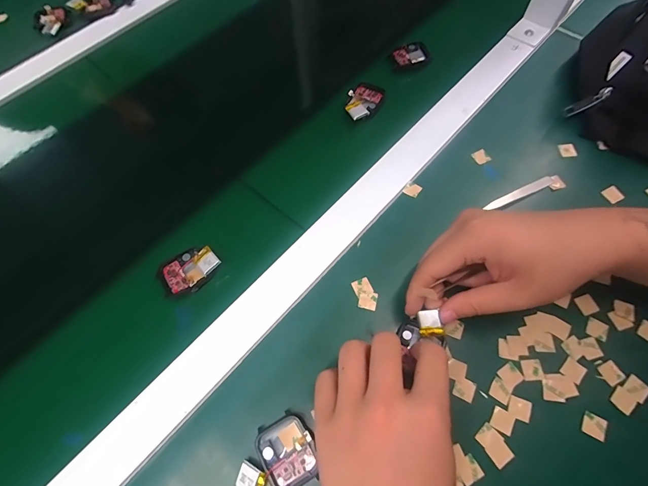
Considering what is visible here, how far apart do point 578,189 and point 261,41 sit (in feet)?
2.608

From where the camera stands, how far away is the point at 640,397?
26.8 cm

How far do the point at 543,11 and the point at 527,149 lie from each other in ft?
0.908

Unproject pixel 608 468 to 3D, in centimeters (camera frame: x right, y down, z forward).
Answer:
(20.1, 15.9, 24.8)

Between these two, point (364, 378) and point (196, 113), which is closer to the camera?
point (364, 378)

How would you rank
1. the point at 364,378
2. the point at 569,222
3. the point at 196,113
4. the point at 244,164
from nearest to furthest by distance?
the point at 364,378
the point at 569,222
the point at 196,113
the point at 244,164

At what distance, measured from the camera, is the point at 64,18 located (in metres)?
0.483

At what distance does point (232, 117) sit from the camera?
1.016 meters

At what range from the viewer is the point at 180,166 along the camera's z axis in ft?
3.473

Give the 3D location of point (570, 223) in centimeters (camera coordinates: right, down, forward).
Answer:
(17.2, -1.3, 24.6)

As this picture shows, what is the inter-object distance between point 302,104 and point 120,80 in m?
0.471

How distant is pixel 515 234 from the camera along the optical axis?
0.784 feet

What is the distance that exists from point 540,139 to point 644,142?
0.097m

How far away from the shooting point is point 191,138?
1031 mm

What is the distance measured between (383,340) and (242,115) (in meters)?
0.935

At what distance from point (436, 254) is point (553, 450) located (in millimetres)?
167

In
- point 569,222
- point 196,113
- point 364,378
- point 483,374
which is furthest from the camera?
point 196,113

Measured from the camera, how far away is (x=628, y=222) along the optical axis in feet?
0.776

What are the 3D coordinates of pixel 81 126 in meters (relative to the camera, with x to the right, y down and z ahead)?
(-0.634, -0.304, 0.916)

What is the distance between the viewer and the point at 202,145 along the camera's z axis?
3.436 feet

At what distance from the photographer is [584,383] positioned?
0.895 feet

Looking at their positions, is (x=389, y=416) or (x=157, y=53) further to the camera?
(x=157, y=53)

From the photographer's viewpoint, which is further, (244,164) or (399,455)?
(244,164)
